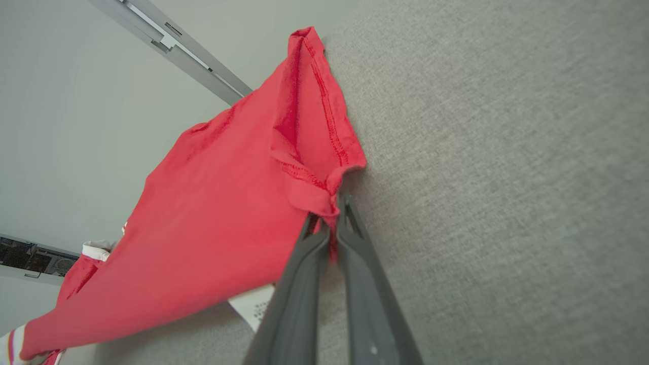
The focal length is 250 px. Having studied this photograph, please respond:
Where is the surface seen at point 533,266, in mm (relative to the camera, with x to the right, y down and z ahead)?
(77, 31, 89)

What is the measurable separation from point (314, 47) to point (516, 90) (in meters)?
0.179

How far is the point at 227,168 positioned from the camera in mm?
217

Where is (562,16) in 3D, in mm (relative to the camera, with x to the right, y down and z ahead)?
(124, -85, 122)

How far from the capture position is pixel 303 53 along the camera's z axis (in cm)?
24.2

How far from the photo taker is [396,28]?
0.680 feet

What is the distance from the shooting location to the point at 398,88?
0.169 meters

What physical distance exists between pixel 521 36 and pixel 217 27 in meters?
0.607

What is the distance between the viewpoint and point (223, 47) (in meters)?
0.586

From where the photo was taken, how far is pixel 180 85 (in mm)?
628

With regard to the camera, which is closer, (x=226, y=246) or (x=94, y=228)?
(x=226, y=246)

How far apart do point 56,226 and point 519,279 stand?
1329mm

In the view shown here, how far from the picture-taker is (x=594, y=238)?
82 millimetres

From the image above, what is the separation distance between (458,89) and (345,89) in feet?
0.300

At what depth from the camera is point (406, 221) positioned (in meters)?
0.124

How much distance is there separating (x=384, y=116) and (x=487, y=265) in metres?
0.104

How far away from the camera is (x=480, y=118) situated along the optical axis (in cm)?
12.5

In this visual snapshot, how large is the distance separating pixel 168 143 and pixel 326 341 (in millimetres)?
792

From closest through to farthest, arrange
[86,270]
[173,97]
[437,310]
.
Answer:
1. [437,310]
2. [86,270]
3. [173,97]

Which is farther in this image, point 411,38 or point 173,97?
point 173,97

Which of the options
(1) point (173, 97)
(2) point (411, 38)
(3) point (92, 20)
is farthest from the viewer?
(1) point (173, 97)

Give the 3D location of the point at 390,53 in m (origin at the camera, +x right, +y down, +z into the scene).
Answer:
(0.052, -0.098, 0.193)

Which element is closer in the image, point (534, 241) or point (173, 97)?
point (534, 241)
